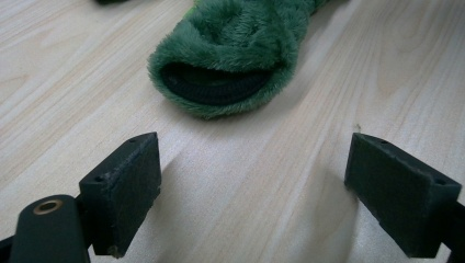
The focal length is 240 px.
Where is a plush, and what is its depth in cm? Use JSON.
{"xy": [222, 63], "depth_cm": 10.1}
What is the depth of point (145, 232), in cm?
9.4
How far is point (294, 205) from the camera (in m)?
0.098
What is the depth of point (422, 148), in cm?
11.0
